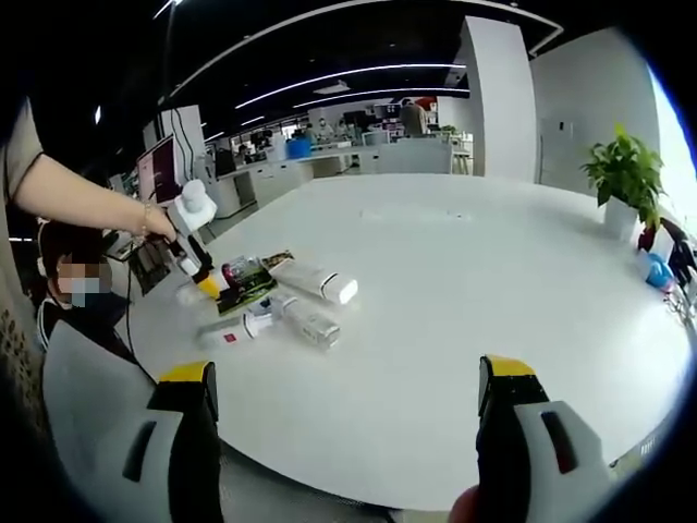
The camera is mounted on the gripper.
Set the gripper width for the white bottle at (320, 331): how wide is it in millimeters? A rough figure will do. Digits only. -> 35
